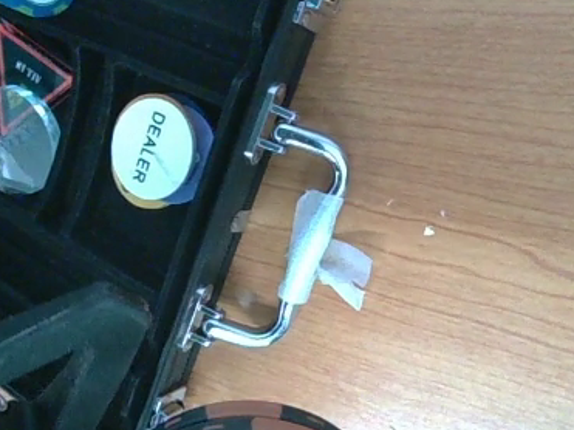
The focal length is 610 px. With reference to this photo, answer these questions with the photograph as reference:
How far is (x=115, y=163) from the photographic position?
0.294m

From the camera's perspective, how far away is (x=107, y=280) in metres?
0.308

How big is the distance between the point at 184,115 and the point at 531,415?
19.4cm

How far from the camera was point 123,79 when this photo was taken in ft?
0.984

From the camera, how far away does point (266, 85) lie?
0.252 m

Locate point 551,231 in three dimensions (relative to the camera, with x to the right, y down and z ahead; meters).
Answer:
(0.100, 0.007, 0.239)

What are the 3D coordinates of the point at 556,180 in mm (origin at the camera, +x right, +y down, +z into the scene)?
(101, -13, 238)

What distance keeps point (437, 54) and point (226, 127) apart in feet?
0.293

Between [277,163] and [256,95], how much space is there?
0.138 feet

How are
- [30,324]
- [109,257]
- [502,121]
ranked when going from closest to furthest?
1. [30,324]
2. [502,121]
3. [109,257]

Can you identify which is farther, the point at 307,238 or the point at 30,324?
the point at 307,238

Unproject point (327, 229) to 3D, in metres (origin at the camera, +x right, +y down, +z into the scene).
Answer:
(0.017, 0.007, 0.265)

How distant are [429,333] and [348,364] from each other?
0.040m

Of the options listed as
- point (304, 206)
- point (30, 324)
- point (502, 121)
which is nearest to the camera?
point (30, 324)

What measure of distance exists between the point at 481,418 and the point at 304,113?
15.2 cm

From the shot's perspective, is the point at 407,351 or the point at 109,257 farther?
the point at 109,257

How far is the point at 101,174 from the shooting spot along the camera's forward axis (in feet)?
1.032

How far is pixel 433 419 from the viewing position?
0.261m

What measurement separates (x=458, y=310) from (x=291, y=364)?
8.3 centimetres

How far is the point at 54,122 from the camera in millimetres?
324

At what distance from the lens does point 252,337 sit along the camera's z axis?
0.912 ft

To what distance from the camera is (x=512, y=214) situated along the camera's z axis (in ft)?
0.802

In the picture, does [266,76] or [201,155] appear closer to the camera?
[266,76]
